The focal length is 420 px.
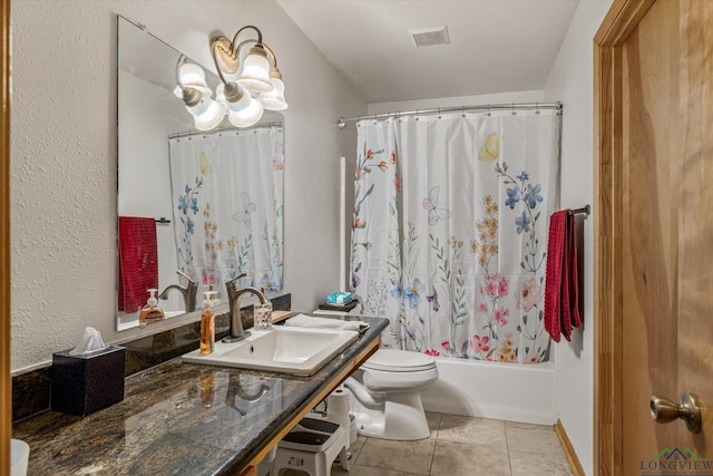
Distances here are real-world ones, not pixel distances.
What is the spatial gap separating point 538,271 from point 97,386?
96.8 inches

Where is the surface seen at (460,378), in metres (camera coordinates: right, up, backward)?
(0.71, -0.96, -2.85)

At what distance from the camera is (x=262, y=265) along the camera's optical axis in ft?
6.71

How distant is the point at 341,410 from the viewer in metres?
2.24

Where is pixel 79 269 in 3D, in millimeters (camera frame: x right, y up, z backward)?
(-755, -85, -1133)

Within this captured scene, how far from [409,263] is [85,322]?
2063 mm

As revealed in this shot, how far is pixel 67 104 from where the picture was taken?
109 cm

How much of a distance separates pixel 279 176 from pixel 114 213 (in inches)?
42.0

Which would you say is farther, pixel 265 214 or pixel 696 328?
pixel 265 214

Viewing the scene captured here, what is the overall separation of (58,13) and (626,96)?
185 cm

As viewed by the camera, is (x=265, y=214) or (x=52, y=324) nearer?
(x=52, y=324)

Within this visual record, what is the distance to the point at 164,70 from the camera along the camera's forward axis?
4.74 ft

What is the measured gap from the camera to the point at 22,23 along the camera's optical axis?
98 centimetres

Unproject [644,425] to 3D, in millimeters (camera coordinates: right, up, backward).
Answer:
(947, -615, -1365)

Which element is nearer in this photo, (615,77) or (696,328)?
(696,328)

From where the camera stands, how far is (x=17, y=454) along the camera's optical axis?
0.60 metres

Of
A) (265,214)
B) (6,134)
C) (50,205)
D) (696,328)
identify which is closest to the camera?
(6,134)

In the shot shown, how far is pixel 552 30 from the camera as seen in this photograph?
2.44m

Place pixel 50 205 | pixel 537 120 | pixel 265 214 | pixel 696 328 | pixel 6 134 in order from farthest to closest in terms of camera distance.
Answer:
pixel 537 120, pixel 265 214, pixel 50 205, pixel 696 328, pixel 6 134

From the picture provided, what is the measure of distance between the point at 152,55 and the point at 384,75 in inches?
81.8

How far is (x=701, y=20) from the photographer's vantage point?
2.50 ft

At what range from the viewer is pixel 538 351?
2746mm

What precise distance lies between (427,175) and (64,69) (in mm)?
2176
